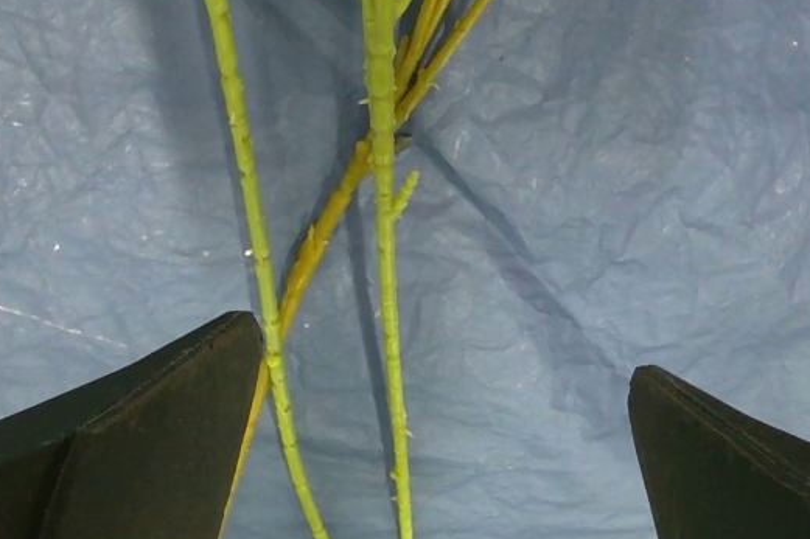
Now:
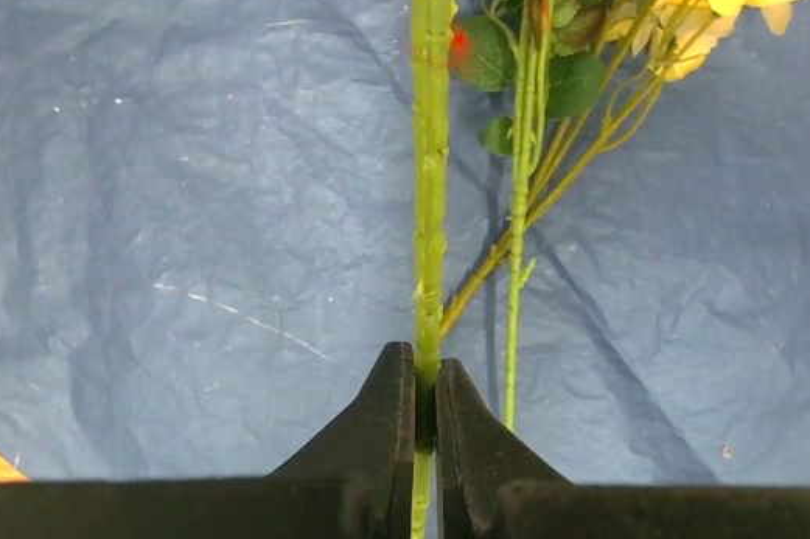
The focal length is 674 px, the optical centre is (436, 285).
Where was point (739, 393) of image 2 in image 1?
[711, 324]
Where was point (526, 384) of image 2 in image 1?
[404, 339]
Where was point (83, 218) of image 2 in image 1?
out of view
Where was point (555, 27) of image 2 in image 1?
out of view
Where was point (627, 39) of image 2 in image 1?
out of view
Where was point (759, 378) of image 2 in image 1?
[742, 305]
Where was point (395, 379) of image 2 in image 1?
on the gripper
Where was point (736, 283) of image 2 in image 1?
[727, 177]
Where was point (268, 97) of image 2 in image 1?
out of view
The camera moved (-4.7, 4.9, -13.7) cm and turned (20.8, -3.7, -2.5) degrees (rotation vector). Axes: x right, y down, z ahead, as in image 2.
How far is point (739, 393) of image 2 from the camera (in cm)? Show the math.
Match in image 1: (711, 324)
Lens distortion: small
With the camera's turn undone = (711, 324) rotated by (-20.8, 3.7, 2.5) degrees = (786, 608)
Disparity in y = 608 - 393 = 215 px
Pixels from centre = 608 - 285 = 323 px
Depth = (focal length · move down - pixels from centre · move ahead) / disparity = (674 · 4.9 - 323 · (-13.7)) / 215 = (3302.6 - (-4425.1)) / 215 = 7727.7 / 215 = 35.9 cm
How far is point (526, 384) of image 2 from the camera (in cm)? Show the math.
Match in image 1: (404, 339)
Lens distortion: small
With the camera's turn undone = (404, 339) rotated by (-20.8, 3.7, 2.5) degrees = (439, 604)
Disparity in y = 604 - 384 = 220 px
Pixels from centre = 604 - 285 = 319 px
Depth = (focal length · move down - pixels from centre · move ahead) / disparity = (674 · 4.9 - 319 · (-13.7)) / 220 = (3302.6 - (-4370.3)) / 220 = 7672.9 / 220 = 34.9 cm
